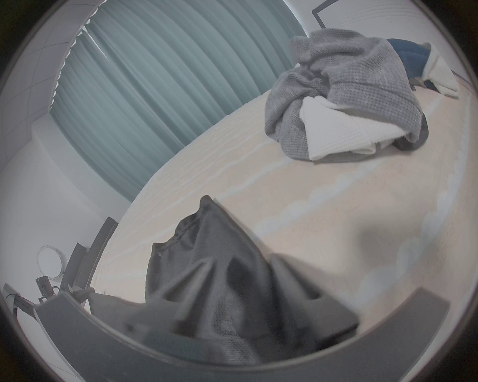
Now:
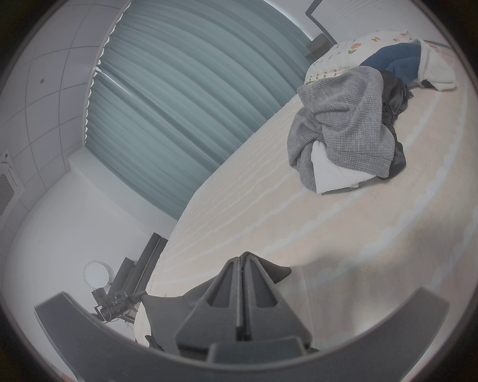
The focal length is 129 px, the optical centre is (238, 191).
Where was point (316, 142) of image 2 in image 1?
[308, 97]
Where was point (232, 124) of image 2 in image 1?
[206, 104]
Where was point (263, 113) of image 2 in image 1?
[241, 98]
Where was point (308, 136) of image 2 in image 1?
[297, 89]
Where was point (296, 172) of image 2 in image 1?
[273, 141]
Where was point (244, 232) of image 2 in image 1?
hidden
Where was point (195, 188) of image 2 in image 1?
[156, 170]
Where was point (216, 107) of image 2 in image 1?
[192, 83]
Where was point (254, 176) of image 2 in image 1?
[217, 151]
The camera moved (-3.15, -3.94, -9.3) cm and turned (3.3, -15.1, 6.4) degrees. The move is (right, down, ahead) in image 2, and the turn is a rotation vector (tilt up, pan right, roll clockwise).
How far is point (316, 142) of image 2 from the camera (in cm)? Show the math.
Match in image 1: (308, 97)
Lens distortion: too large to triangulate
Estimated depth ≈ 20.4 cm
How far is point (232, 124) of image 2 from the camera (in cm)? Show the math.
Match in image 1: (206, 104)
Lens distortion: too large to triangulate
Estimated depth ≈ 129.4 cm
